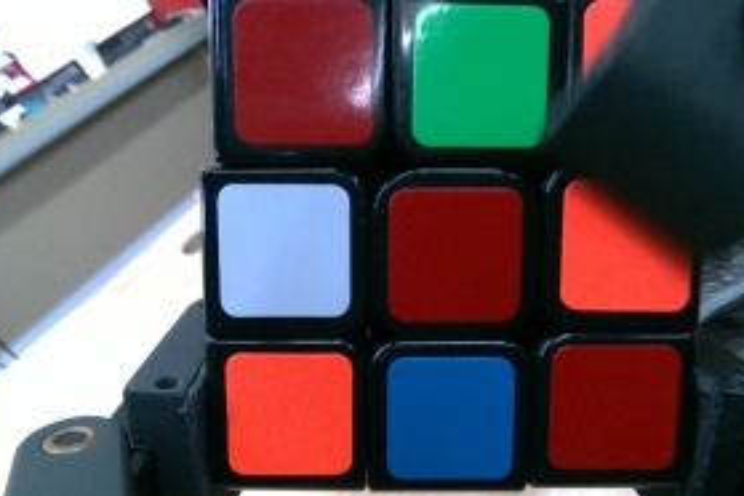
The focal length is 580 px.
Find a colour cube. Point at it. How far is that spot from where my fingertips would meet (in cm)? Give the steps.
Where the fingertips would meet: pixel (413, 330), depth ≈ 11.2 cm
Colour cube: pixel (452, 300), depth ≈ 7.6 cm
Ahead = object depth − fingertip depth = 7.6 − 11.2 = -3.6 cm
Right of the fingertips ≈ 0.2 cm
Down from the fingertips ≈ -0.5 cm
Total distance = √(ahead² + right² + down²) = √((-3.6)² + 0.2² + (-0.5)²) = 3.6 cm
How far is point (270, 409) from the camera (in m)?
0.079
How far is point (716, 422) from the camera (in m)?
0.074
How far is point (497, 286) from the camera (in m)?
0.075
